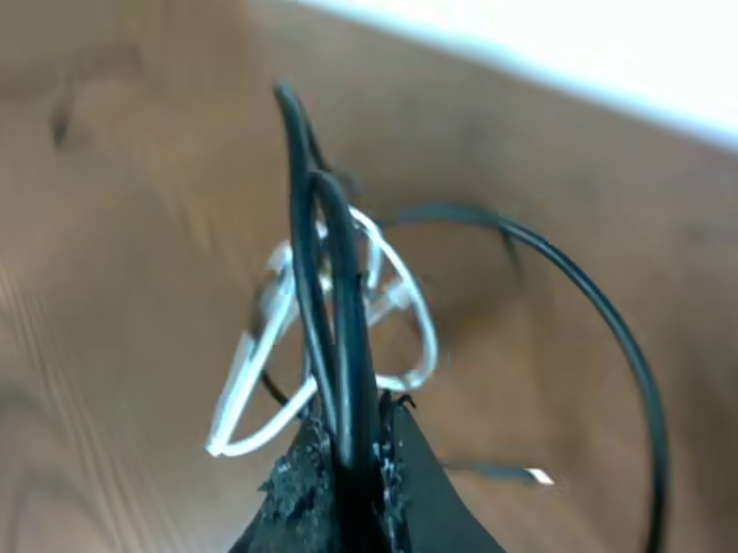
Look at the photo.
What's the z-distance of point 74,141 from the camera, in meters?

about 0.619 m

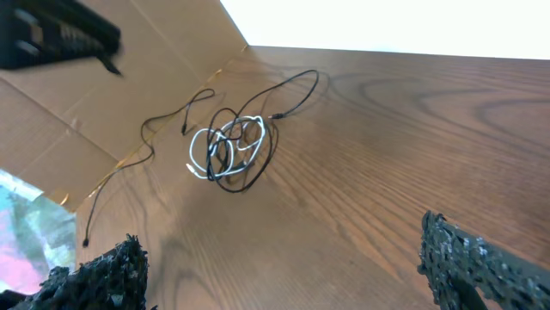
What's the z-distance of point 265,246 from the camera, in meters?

about 0.410 m

